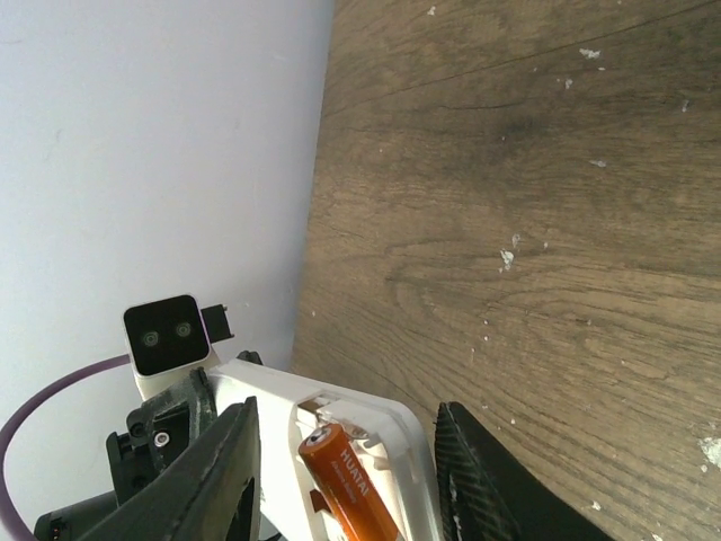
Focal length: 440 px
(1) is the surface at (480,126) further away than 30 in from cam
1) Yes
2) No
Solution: 2
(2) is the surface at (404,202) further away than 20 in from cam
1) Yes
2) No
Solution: 2
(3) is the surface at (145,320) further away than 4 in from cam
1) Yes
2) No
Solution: 1
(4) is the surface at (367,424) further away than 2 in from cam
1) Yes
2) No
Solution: 1
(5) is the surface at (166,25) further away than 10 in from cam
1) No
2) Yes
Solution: 2
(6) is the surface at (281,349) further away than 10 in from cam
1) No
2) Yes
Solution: 2
